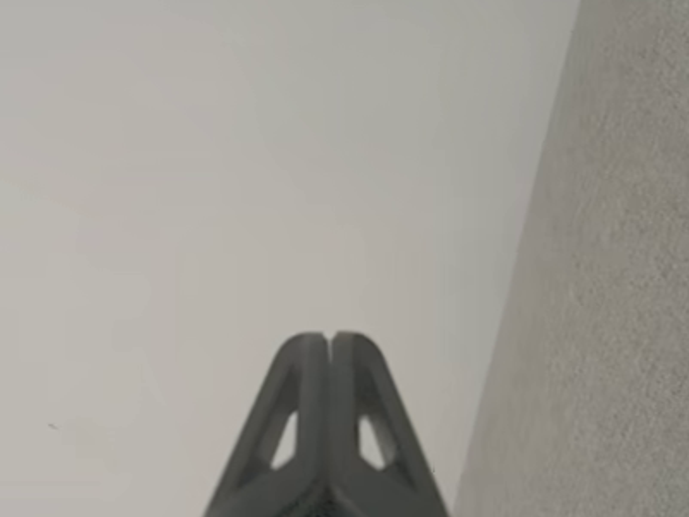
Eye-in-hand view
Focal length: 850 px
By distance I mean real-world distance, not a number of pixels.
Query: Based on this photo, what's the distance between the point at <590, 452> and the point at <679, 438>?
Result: 6.9 cm or so.
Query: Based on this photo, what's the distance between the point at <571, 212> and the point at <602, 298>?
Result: 5.0 cm or so.
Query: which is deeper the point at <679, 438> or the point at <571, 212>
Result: The point at <571, 212> sits farther back.
